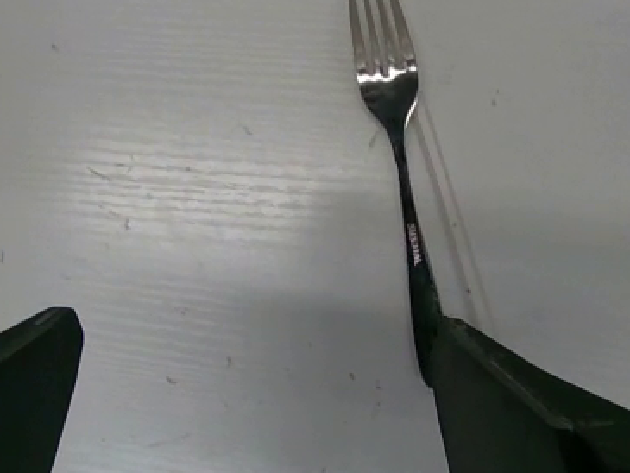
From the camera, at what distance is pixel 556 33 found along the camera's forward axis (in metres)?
0.280

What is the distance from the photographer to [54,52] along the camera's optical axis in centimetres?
28.4

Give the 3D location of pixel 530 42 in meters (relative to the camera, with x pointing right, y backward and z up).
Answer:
(0.087, -0.280, 0.079)

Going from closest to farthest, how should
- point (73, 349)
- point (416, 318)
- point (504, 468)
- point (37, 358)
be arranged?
point (504, 468) → point (37, 358) → point (73, 349) → point (416, 318)

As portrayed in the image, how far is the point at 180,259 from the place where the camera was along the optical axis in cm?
28.5

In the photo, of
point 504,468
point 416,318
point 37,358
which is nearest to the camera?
point 504,468

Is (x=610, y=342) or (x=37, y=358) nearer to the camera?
(x=37, y=358)

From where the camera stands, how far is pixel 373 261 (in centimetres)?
28.3

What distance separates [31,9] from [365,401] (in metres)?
0.218

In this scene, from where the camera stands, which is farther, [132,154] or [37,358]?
[132,154]

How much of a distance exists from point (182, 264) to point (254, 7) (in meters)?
0.111

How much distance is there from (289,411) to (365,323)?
4.9 centimetres

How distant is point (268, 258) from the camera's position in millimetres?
284

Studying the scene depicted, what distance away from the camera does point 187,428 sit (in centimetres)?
28.6

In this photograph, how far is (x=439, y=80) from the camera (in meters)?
0.281

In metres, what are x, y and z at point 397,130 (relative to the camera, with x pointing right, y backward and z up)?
(0.033, -0.279, 0.043)

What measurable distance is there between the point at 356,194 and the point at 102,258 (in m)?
0.111

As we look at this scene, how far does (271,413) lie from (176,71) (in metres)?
0.149

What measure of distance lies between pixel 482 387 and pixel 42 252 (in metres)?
0.227

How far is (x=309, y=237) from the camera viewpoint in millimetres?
283

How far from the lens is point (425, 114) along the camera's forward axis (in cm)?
28.2

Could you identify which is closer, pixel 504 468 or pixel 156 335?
pixel 504 468

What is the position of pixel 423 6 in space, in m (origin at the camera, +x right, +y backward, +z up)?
(0.044, -0.281, 0.094)
